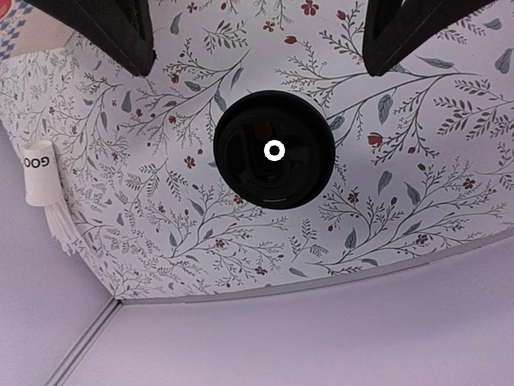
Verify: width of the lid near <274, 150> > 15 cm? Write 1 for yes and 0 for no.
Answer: 0
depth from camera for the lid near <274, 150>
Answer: 17.8 cm.
